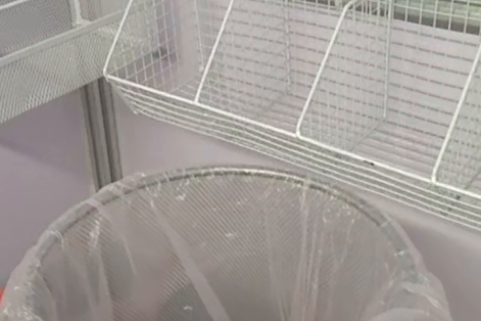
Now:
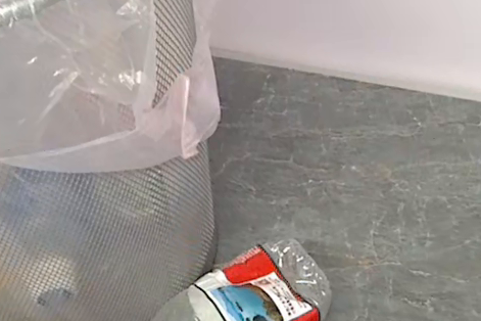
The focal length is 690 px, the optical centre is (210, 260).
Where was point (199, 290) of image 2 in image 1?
out of view
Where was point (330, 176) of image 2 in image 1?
out of view
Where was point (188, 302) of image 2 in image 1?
out of view
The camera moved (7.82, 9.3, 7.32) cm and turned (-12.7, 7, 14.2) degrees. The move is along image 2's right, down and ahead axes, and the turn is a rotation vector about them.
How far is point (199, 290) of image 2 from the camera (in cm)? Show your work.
Same point in image 1: out of view, so can't triangulate
Depth by eye ≈ 49.6 cm
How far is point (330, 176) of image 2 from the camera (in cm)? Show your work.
Same point in image 1: out of view, so can't triangulate
Depth by eye ≈ 60.6 cm
